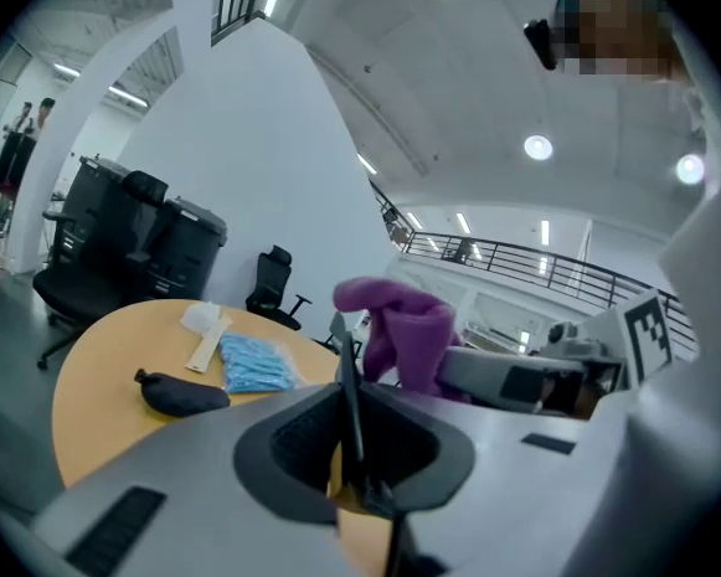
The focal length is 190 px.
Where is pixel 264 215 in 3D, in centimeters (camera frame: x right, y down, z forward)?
(-105.6, -82.4, 186.1)

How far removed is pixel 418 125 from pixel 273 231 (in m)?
5.16

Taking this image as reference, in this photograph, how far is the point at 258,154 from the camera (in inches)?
62.72

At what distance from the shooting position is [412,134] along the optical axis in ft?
14.88

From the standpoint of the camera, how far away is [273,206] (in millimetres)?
1887

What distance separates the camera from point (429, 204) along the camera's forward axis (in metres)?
5.71

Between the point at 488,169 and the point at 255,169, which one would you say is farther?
the point at 488,169

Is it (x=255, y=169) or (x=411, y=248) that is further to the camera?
(x=411, y=248)

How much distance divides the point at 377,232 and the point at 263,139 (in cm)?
203.1

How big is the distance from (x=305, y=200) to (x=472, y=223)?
20.891ft

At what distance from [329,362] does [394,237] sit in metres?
5.01

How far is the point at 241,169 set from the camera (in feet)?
5.08

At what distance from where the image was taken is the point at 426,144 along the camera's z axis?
4.64 m

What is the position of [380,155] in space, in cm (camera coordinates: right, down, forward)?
(75.5, -473.2, 587.0)

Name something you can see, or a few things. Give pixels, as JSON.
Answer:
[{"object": "calculator", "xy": [350, 401]}]

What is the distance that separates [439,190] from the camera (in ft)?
17.52

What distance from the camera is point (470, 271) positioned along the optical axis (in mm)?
3759
